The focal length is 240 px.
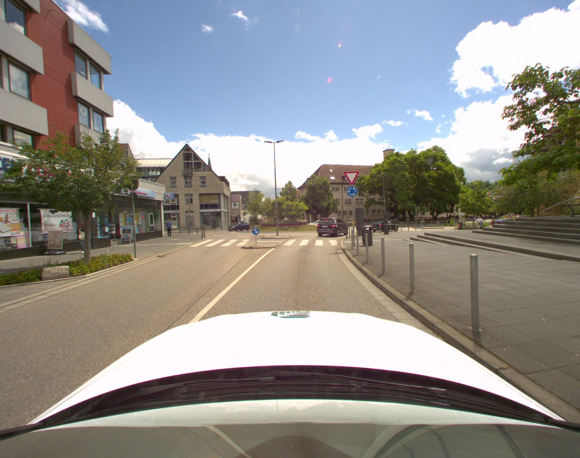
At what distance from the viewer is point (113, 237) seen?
17255 mm

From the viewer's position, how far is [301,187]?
2939 inches

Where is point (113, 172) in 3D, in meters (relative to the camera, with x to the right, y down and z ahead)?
(-6.45, -2.04, 8.58)

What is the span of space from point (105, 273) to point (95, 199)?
2.41 metres

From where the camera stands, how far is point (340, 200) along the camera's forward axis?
222 ft

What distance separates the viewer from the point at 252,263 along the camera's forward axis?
8.75 m

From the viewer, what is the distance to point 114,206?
9368 millimetres

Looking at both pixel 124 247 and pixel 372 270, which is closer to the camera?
pixel 372 270

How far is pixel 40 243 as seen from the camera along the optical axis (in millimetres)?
11394

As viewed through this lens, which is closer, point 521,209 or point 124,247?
point 124,247

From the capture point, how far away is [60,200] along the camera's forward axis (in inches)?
329

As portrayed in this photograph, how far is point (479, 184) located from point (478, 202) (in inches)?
117

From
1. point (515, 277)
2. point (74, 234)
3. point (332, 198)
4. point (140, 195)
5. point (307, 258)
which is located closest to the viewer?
point (515, 277)

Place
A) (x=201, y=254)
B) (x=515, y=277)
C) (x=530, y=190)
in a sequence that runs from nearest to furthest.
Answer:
(x=515, y=277), (x=201, y=254), (x=530, y=190)

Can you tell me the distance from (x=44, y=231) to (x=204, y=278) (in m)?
10.9

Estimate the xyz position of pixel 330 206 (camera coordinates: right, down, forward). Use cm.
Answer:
(936, -516, 5502)

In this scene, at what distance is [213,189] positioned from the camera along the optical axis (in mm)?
46975

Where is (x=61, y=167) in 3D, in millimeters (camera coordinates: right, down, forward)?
(-8924, -2392, 9143)

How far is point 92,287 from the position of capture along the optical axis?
615cm

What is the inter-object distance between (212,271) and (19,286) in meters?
4.76

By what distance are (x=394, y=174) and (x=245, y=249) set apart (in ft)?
149

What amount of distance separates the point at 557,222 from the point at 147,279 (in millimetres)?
14959

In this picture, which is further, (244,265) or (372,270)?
(244,265)
